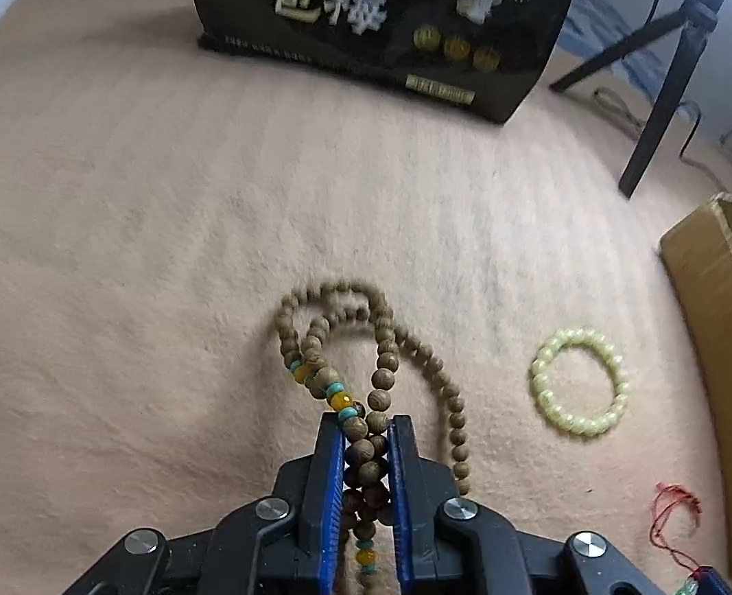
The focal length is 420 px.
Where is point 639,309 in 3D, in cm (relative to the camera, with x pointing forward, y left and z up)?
(22.1, -16.8, -0.5)

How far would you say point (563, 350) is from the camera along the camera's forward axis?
192 mm

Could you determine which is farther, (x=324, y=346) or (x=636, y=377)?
(x=636, y=377)

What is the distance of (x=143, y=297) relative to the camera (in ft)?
0.509

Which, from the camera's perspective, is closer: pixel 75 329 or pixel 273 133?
pixel 75 329

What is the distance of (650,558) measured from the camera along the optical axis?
14.7 centimetres

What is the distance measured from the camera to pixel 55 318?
0.140 meters

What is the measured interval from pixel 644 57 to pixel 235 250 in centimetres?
91.2

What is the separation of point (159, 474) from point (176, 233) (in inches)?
4.03

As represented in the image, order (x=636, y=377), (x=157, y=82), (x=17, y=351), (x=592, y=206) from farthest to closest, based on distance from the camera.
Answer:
(x=592, y=206)
(x=157, y=82)
(x=636, y=377)
(x=17, y=351)

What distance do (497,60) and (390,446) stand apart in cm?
24.2

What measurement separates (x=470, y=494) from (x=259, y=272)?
0.125 metres

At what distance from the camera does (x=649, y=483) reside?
167mm

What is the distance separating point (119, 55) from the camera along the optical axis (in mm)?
227

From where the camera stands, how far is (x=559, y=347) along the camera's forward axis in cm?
19.1

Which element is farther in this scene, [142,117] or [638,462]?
[142,117]

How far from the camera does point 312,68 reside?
25.6cm

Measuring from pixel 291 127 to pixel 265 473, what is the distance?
0.586ft

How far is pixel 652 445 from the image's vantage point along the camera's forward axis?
17.8 centimetres

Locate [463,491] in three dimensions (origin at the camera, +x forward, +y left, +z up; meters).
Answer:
(0.146, -0.037, -0.073)

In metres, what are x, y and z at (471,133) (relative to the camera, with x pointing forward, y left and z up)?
(0.259, -0.070, 0.109)

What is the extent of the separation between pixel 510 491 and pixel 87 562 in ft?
0.547

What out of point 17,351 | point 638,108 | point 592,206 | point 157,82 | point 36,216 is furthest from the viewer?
point 638,108
